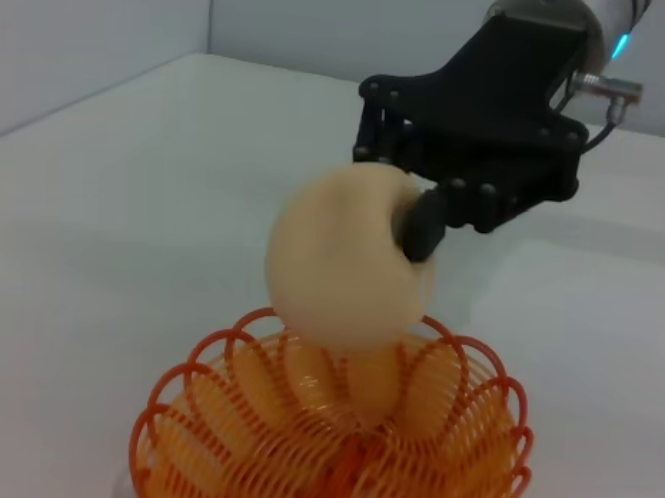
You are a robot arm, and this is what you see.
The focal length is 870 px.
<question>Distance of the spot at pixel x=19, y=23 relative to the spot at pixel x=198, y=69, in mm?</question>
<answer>283 millimetres.</answer>
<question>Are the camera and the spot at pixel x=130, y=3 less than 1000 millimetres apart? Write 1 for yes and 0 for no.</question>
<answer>1</answer>
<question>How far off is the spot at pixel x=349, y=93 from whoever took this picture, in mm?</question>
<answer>908 millimetres.</answer>
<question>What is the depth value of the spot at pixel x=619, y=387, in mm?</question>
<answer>483 millimetres.</answer>
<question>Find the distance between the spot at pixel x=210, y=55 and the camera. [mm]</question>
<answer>976 millimetres.</answer>
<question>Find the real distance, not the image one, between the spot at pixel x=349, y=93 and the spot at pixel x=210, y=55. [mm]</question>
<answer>179 millimetres.</answer>
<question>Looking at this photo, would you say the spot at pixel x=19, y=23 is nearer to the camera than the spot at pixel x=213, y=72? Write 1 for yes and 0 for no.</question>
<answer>1</answer>
